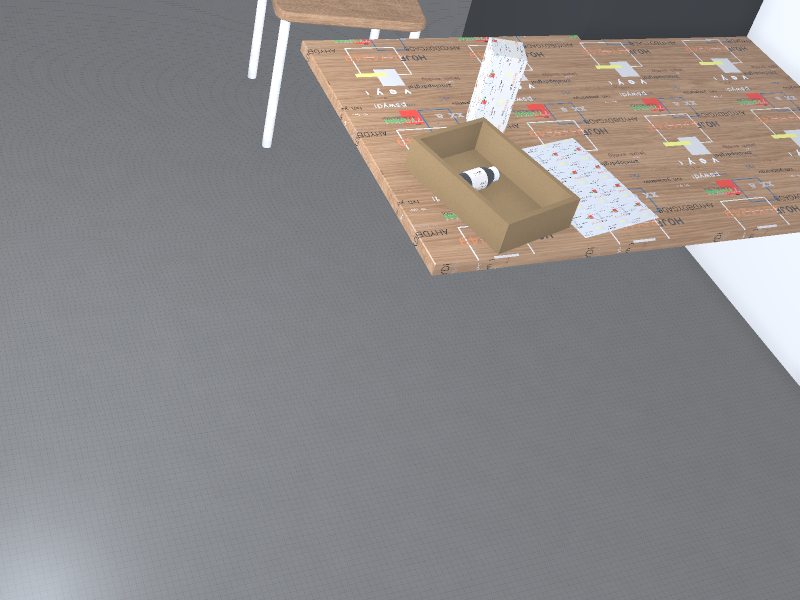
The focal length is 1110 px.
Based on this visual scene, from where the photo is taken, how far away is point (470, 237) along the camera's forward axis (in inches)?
85.33

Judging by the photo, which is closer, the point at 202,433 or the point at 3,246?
the point at 202,433

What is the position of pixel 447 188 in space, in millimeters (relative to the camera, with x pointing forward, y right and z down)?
(2207, 94, -221)

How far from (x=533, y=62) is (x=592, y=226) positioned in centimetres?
63.4

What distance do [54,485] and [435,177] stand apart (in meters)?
1.024

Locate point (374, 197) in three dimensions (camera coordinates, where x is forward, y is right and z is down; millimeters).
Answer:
(3299, -76, -304)

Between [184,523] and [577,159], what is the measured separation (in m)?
1.155

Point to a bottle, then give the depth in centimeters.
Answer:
[481, 177], 225.1 centimeters

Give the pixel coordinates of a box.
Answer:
(498, 82)

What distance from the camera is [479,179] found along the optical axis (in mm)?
2248

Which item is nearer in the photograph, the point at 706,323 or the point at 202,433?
the point at 202,433

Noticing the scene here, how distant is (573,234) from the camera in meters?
2.246

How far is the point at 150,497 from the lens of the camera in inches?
92.94

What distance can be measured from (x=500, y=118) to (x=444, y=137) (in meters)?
0.175

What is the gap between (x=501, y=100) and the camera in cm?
237.4

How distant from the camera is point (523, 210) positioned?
89.18 inches

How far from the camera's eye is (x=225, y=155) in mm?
3297

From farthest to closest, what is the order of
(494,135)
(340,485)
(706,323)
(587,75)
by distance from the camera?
(706,323), (587,75), (340,485), (494,135)

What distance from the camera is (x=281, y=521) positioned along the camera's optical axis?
238.5 cm
